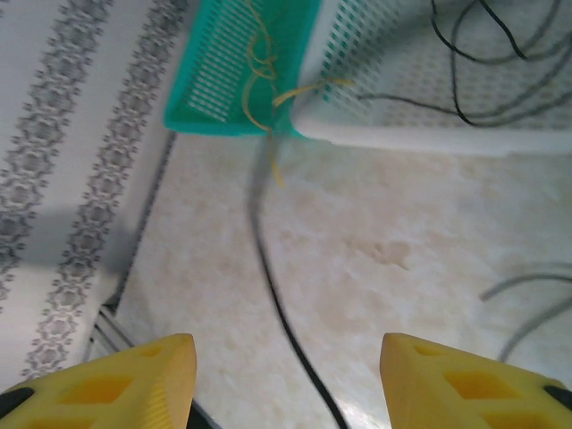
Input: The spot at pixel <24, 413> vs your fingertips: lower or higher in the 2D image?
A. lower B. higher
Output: A. lower
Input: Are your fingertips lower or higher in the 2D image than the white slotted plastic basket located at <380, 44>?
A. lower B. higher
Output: A. lower
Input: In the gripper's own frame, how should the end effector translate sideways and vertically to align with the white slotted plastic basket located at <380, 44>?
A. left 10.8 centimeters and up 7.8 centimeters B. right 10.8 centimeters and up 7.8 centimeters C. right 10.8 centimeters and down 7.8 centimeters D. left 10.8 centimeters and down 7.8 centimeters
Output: B. right 10.8 centimeters and up 7.8 centimeters
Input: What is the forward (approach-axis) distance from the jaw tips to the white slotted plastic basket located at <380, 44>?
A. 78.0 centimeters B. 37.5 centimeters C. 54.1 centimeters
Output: B. 37.5 centimeters
